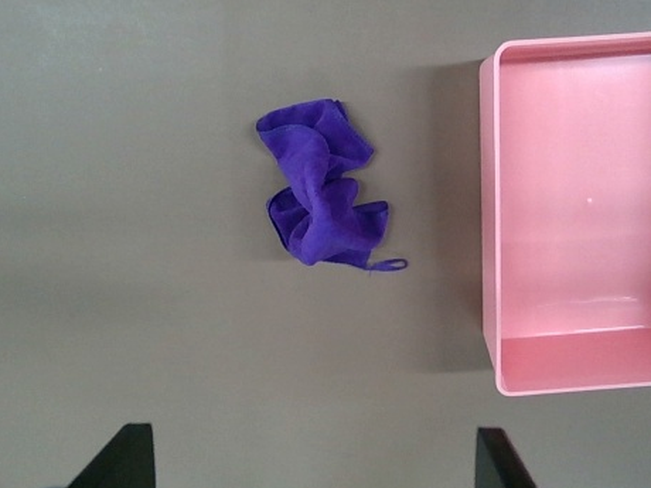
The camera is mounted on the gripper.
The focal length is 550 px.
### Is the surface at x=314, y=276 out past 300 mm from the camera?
yes

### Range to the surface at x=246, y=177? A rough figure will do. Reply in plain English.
The surface at x=246, y=177 is at a depth of 569 mm.

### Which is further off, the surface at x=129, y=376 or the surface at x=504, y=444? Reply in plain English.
Out of the surface at x=129, y=376 and the surface at x=504, y=444, the one further from the camera is the surface at x=129, y=376.

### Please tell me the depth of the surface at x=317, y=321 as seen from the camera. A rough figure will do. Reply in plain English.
The distance from the camera to the surface at x=317, y=321 is 609 mm.

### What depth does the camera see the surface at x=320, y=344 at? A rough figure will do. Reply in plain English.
The camera depth at the surface at x=320, y=344 is 616 mm.

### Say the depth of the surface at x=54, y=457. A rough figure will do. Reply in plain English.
The surface at x=54, y=457 appears at a camera distance of 677 mm.

